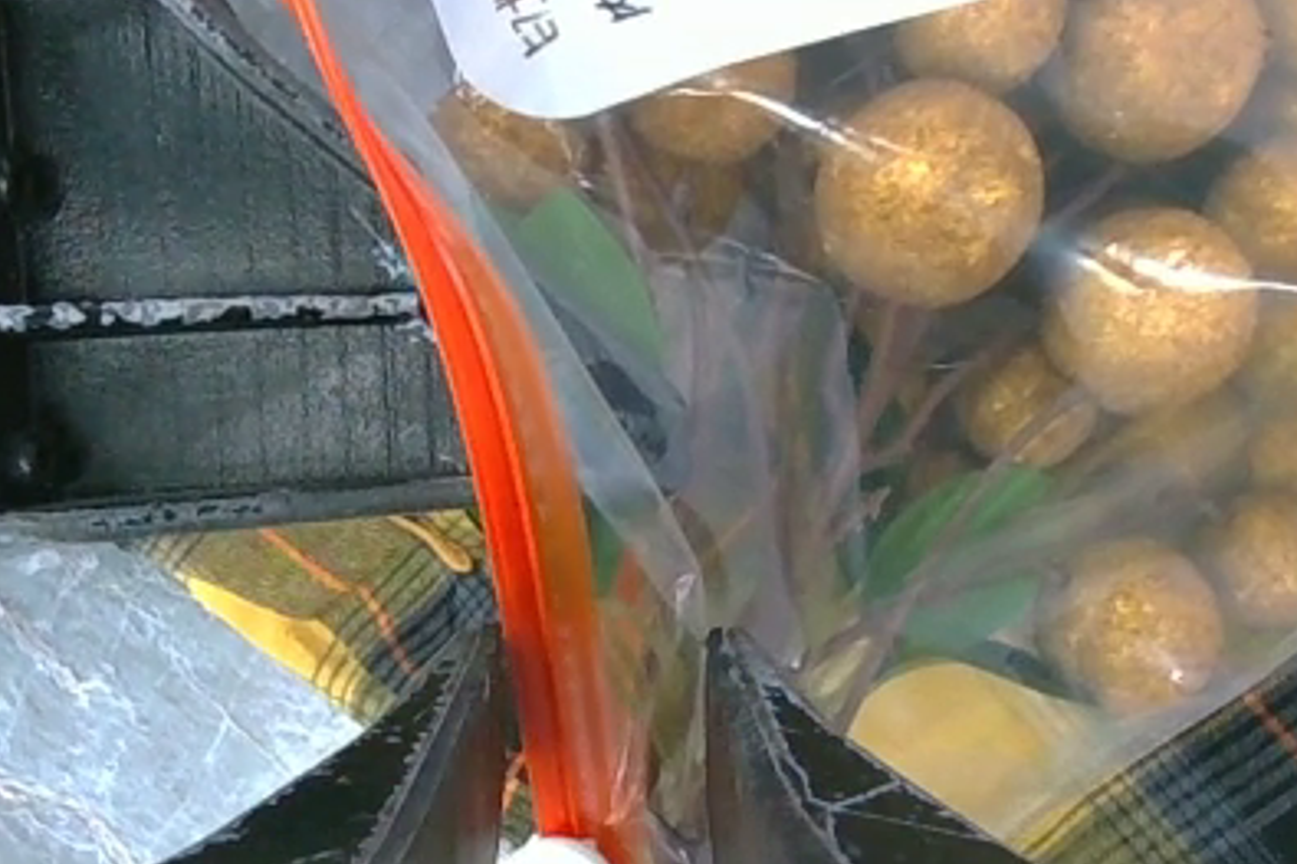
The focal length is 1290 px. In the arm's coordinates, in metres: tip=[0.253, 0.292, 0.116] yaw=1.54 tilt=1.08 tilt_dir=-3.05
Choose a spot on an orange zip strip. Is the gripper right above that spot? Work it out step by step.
Orange zip strip: at (586, 757)
Spot straight below the gripper: (601, 645)
Error right in the picture ~ -0.001 m
Error up in the picture ~ -0.013 m
Picture right, in the arm's axes = (cos(yaw), sin(yaw)) = (cos(1.54), sin(1.54)) = (0.031, 1.000)
Picture up, in the arm's axes = (-sin(yaw), cos(yaw)) = (-1.000, 0.031)
Move = error right * picture right + error up * picture up = -0.001 * (0.031, 1.000) + (-0.013) * (-1.000, 0.031) = (0.013, -0.001) m
Goal = tip + move = (0.253, 0.292) + (0.013, -0.001) = (0.266, 0.291) m
Distance to move = sqrt(0.013**2 + (-0.001)**2) = 0.013 m
Lined up (within 0.02 m)? 0.013 < 0.02, so yes
